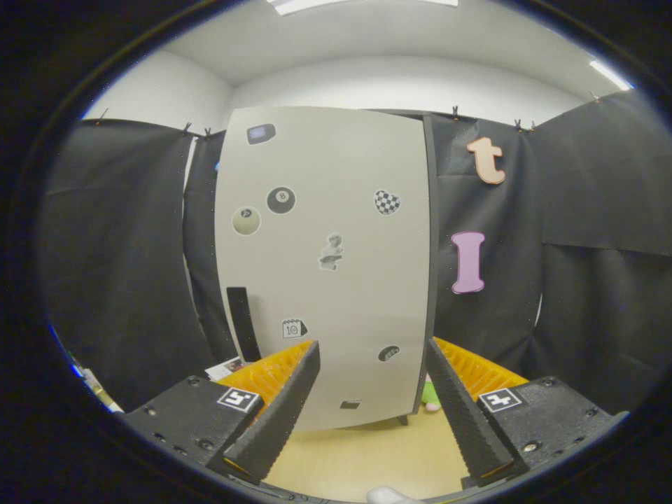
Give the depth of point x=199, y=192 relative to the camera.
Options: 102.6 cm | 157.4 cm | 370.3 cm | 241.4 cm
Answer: 102.6 cm
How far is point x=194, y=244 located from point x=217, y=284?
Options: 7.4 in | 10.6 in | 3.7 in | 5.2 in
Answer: 10.6 in
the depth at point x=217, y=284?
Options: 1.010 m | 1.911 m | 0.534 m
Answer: 1.010 m
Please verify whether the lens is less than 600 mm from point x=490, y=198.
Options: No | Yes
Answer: No
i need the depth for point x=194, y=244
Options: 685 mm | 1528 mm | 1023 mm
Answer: 1023 mm
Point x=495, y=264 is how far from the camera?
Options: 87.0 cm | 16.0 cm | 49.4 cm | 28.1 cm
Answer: 87.0 cm
